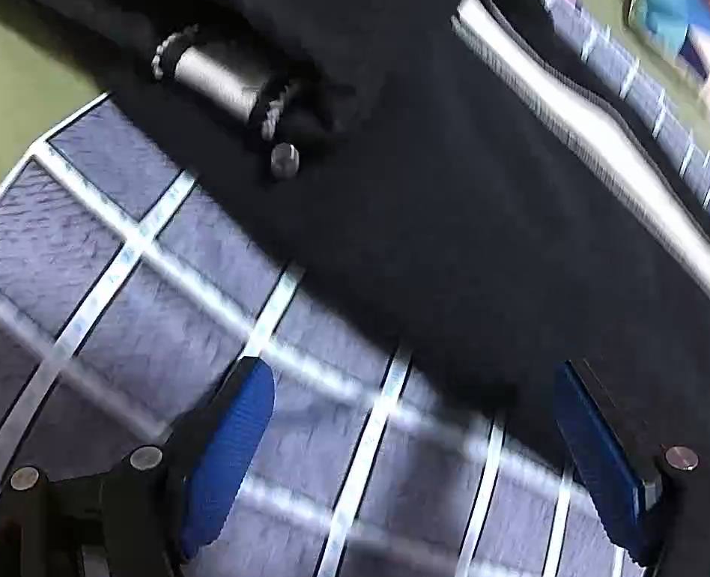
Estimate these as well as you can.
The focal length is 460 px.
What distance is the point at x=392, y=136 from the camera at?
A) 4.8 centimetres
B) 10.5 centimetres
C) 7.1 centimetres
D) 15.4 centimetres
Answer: D
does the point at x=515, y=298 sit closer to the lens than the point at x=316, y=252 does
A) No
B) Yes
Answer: A
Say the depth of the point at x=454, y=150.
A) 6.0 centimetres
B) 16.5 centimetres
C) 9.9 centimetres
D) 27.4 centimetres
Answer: B
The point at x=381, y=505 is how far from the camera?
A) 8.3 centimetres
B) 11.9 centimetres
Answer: B
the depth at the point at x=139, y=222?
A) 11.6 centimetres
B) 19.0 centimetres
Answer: A
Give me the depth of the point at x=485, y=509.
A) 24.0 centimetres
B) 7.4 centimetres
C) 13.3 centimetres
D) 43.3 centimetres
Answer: C
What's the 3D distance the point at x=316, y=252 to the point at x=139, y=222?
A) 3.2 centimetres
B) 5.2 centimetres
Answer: B
